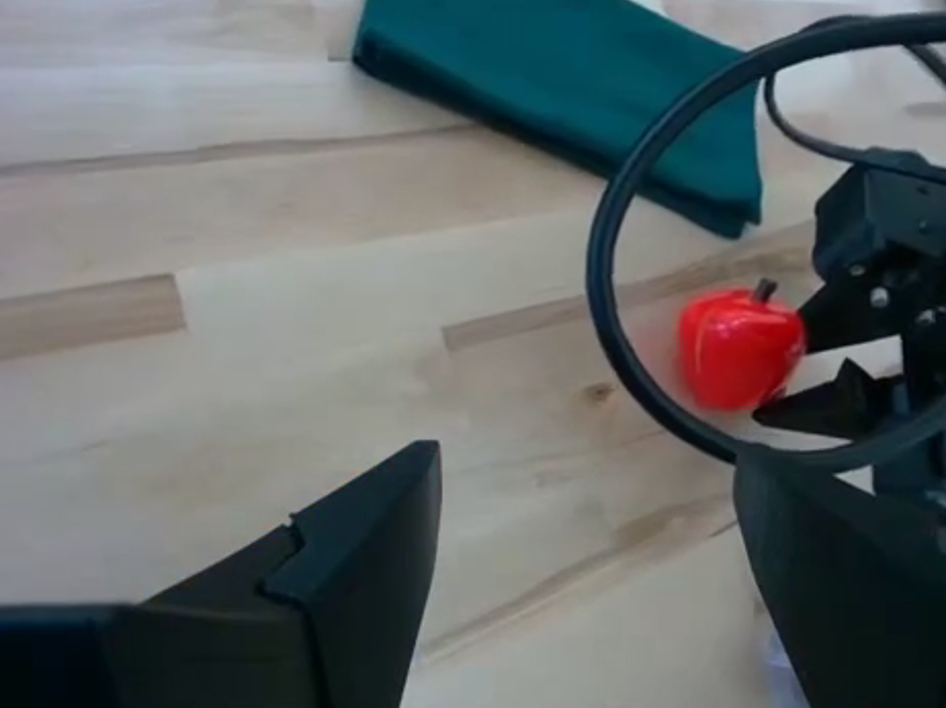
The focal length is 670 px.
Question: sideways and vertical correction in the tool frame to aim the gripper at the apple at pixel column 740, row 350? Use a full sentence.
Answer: The alignment correction needed for the apple at pixel column 740, row 350 in the gripper's own frame is 0.084 meters to the right and 0.046 meters down.

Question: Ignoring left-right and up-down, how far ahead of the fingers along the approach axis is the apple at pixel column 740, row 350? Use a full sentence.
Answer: To be level with the apple at pixel column 740, row 350, the gripper must still advance 0.186 meters.

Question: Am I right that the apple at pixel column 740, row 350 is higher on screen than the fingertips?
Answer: Yes.

